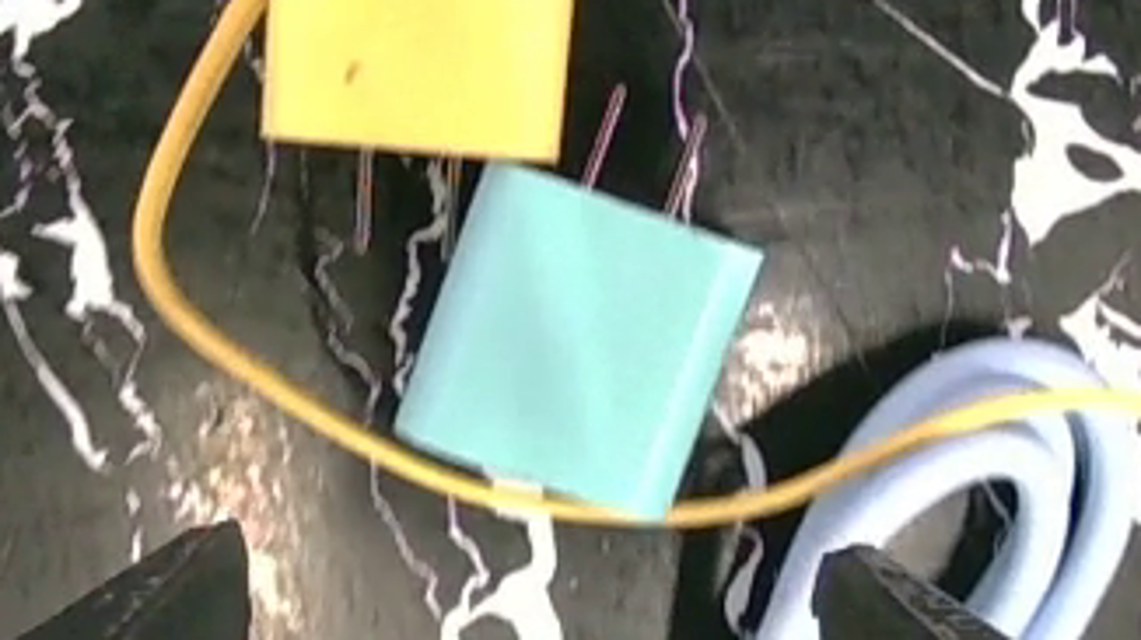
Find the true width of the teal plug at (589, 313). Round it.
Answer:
4cm
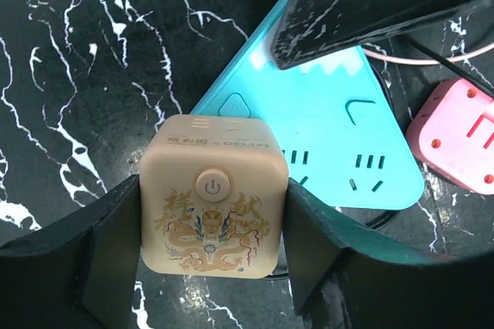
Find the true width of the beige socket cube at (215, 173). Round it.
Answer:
5cm
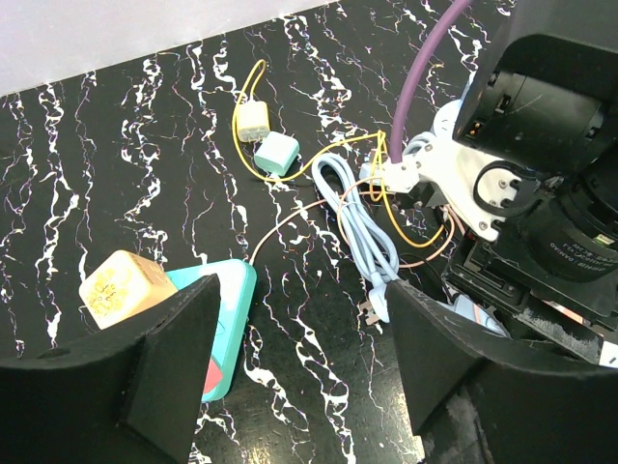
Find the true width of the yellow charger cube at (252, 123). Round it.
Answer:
4cm
